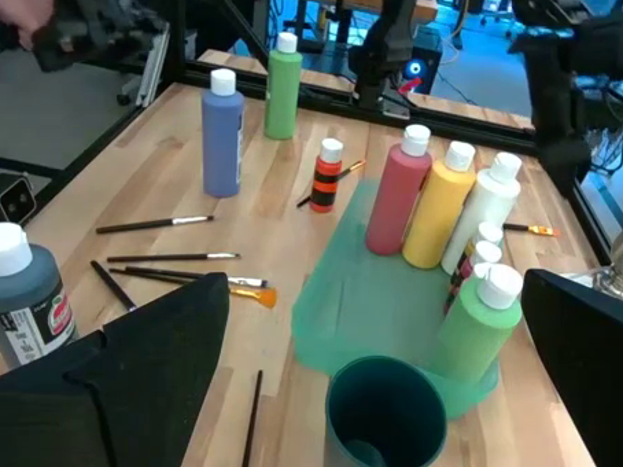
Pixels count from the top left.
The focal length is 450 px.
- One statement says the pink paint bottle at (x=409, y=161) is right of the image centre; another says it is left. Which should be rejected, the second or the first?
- The second.
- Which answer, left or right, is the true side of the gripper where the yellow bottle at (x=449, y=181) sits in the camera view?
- Right.
